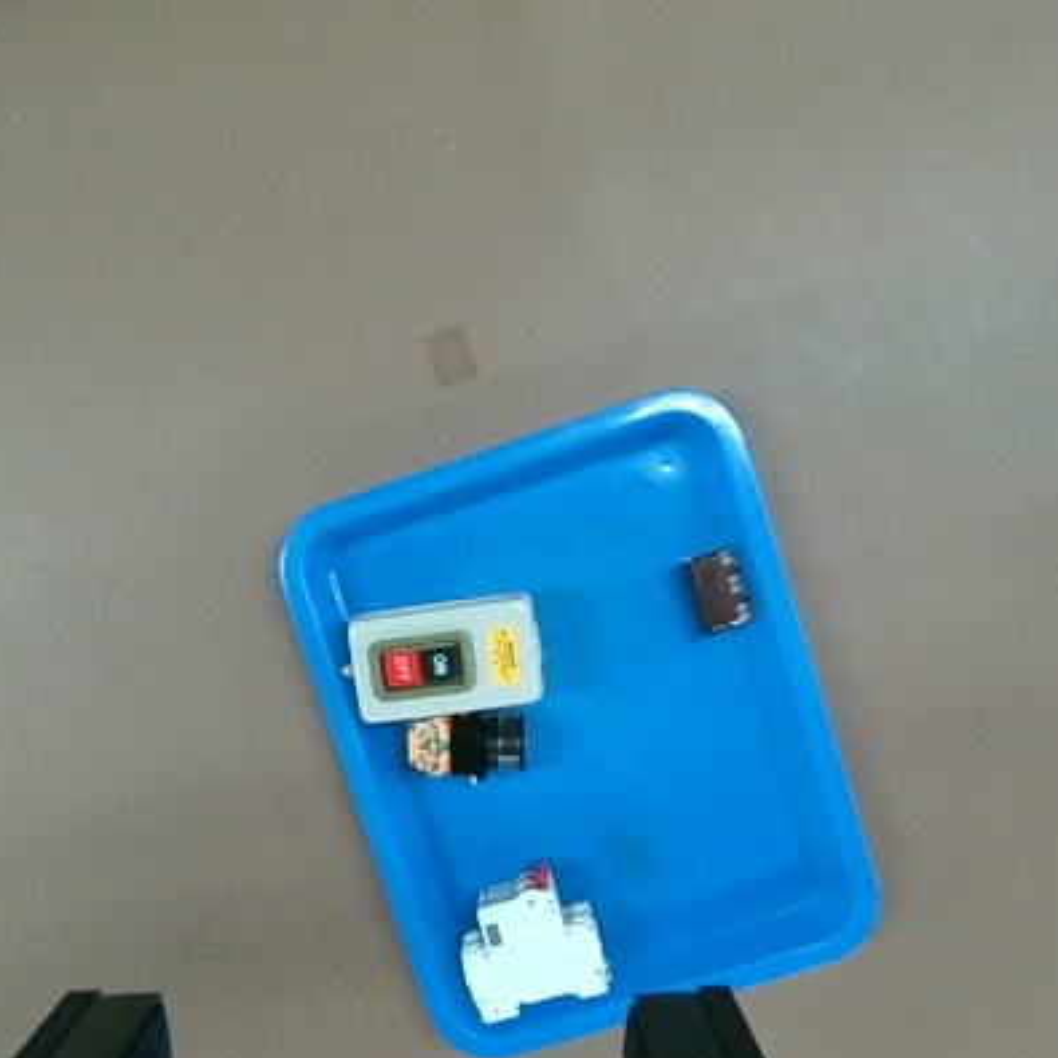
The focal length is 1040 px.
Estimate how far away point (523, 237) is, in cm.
57.4
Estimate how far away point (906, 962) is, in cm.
61.2
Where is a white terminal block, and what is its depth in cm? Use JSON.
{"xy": [537, 949], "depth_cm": 58.4}
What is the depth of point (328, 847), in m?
0.620
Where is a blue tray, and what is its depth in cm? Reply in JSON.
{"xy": [684, 802], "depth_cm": 60.7}
